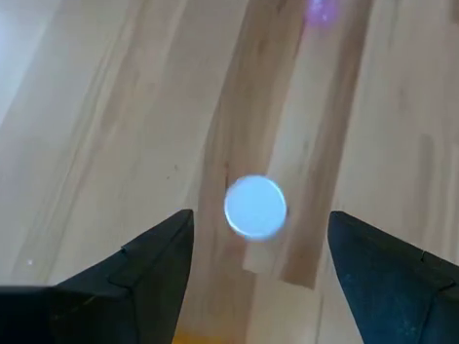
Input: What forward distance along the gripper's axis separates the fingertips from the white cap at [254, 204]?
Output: roughly 24mm
